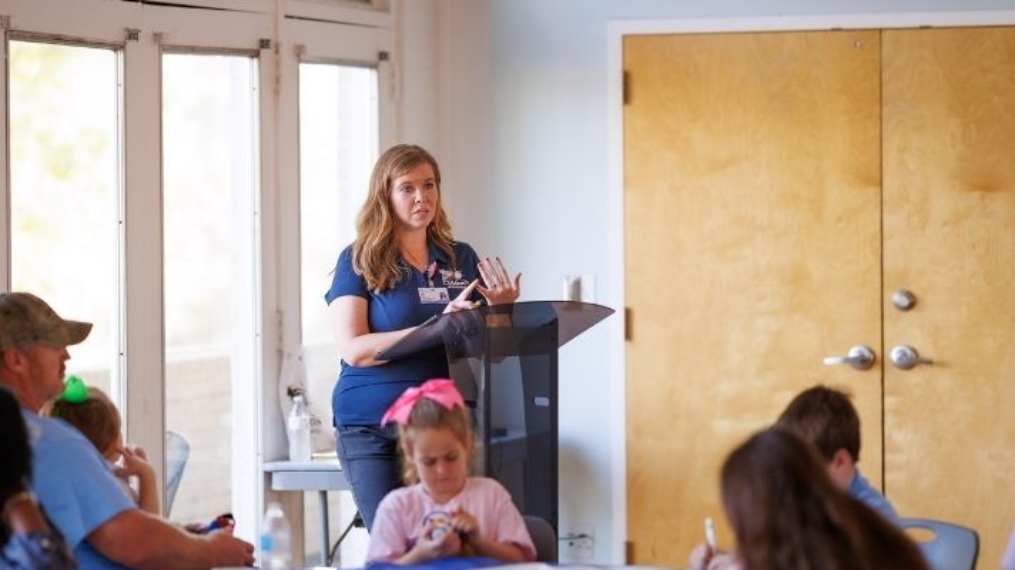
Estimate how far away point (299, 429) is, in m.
9.823
